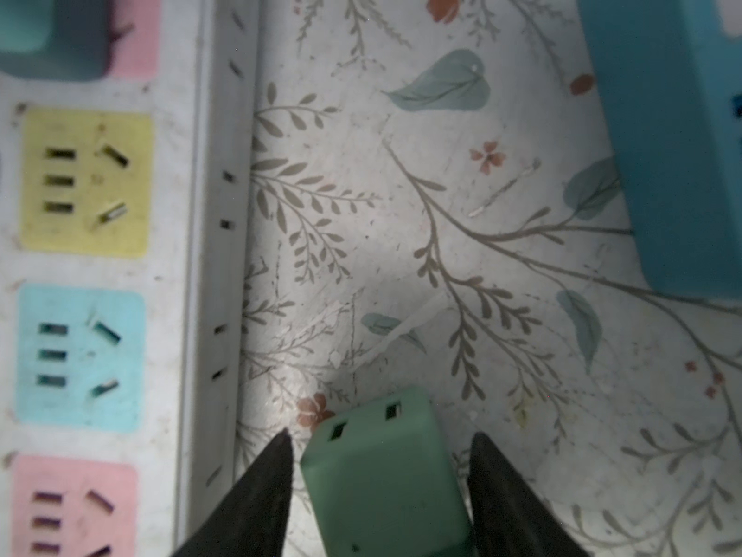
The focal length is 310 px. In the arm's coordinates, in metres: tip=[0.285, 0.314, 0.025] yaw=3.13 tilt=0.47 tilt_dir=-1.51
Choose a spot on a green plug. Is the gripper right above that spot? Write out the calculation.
Green plug: pixel (382, 482)
Spot straight below the gripper: (378, 449)
Gap right in the picture ~ 0.002 m
Gap up in the picture ~ -0.001 m
Picture right, in the arm's axes = (cos(yaw), sin(yaw)) = (cos(3.13), sin(3.13)) = (-1.000, 0.012)
Picture up, in the arm's axes = (-sin(yaw), cos(yaw)) = (-0.012, -1.000)
Move = gap right * picture right + gap up * picture up = 0.002 * (-1.000, 0.012) + (-0.001) * (-0.012, -1.000) = (-0.002, 0.001) m
Goal = tip + move = (0.285, 0.314) + (-0.002, 0.001) = (0.283, 0.315) m
Length of the move = sqrt((-0.002)**2 + 0.001**2) = 0.002 m
Lined up (within 0.02 m)? 0.002 < 0.02, so yes
